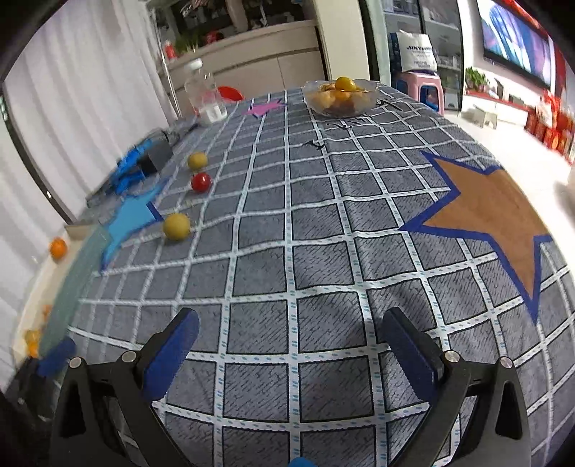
[request] which is nearer, the surface at (192, 215) or the surface at (234, 94)
Format: JSON
[reply] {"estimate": "surface at (192, 215)"}
[request] am i right that the surface at (421, 299) is further from camera than the surface at (296, 146)
Format: JSON
[reply] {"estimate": false}
[request] What is the Euclidean distance between the surface at (234, 94) and the surface at (421, 299)? (in cm) Format: JSON
[reply] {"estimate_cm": 143.2}
[request] Please tell me the depth of the surface at (360, 321) as seen from the camera. (in cm) Format: JSON
[reply] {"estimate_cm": 11.3}
[request] Can you measure the surface at (360, 321) to the surface at (192, 215)? (in cm) Format: JSON
[reply] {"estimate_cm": 18.2}
[request] I'm trying to tell which is farther from the camera, the surface at (344, 250) or the surface at (293, 379). Format: JSON
[reply] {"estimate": "surface at (344, 250)"}
